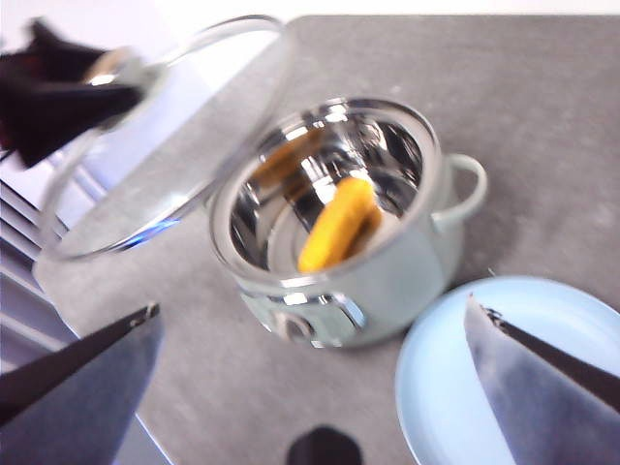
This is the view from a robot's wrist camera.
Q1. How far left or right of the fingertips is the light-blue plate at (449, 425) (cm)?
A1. right 11.0 cm

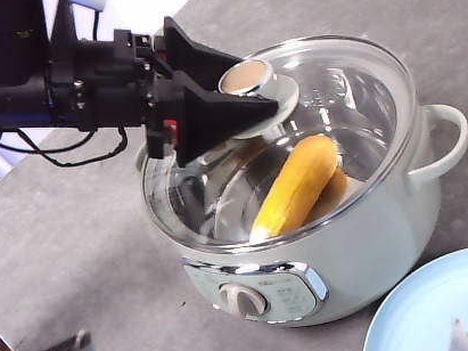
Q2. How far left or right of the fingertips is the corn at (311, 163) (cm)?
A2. right 3.2 cm

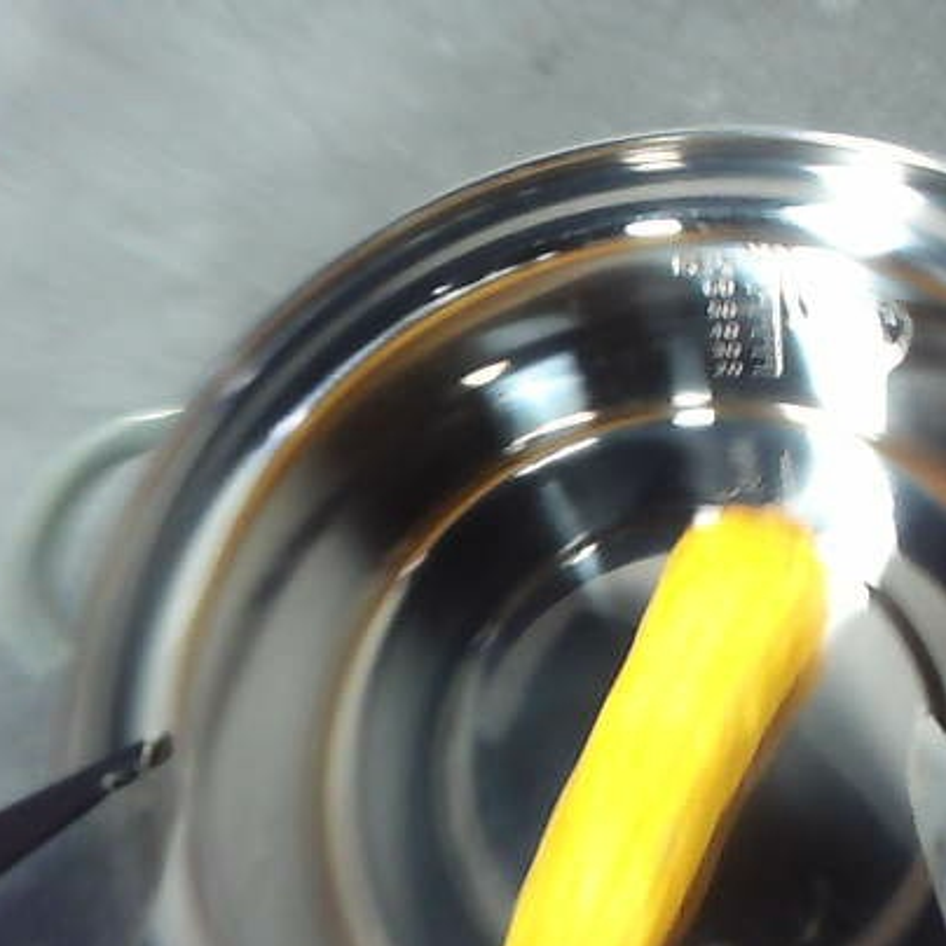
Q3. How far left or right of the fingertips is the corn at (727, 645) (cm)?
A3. right 3.8 cm

